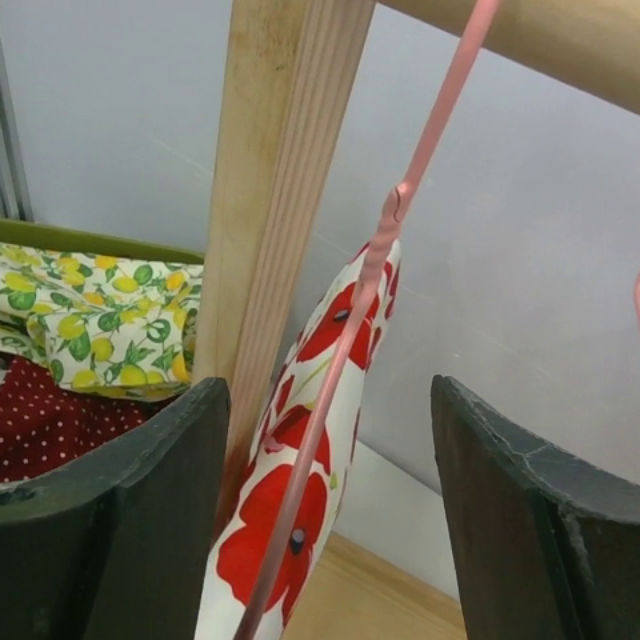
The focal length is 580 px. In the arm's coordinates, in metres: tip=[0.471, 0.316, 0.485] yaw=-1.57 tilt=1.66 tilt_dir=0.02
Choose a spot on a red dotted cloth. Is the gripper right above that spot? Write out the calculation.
Red dotted cloth: pixel (44, 423)
Where the gripper would land: (270, 536)
Error right in the picture ≈ -0.144 m
Error up in the picture ≈ 0.139 m
Picture right, in the arm's axes = (cos(yaw), sin(yaw)) = (cos(-1.57), sin(-1.57)) = (0.001, -1.000)
Picture up, in the arm's axes = (-sin(yaw), cos(yaw)) = (1.000, 0.001)
Move = error right * picture right + error up * picture up = -0.144 * (0.001, -1.000) + 0.139 * (1.000, 0.001) = (0.139, 0.144) m
Target = tip + move = (0.471, 0.316) + (0.139, 0.144) = (0.610, 0.460) m
Distance to move = sqrt(0.139^2 + 0.144^2) = 0.200 m
Lined up (within 0.02 m)? 0.200 >= 0.02, so no
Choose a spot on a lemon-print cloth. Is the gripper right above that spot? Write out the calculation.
Lemon-print cloth: pixel (88, 312)
Where the gripper would land: (270, 536)
Error right in the picture ≈ -0.136 m
Error up in the picture ≈ 0.220 m
Picture right, in the arm's axes = (cos(yaw), sin(yaw)) = (cos(-1.57), sin(-1.57)) = (0.001, -1.000)
Picture up, in the arm's axes = (-sin(yaw), cos(yaw)) = (1.000, 0.001)
Move = error right * picture right + error up * picture up = -0.136 * (0.001, -1.000) + 0.220 * (1.000, 0.001) = (0.220, 0.136) m
Target = tip + move = (0.471, 0.316) + (0.220, 0.136) = (0.691, 0.452) m
Distance to move = sqrt(0.220^2 + 0.136^2) = 0.259 m
Lined up (within 0.02 m)? 0.259 >= 0.02, so no
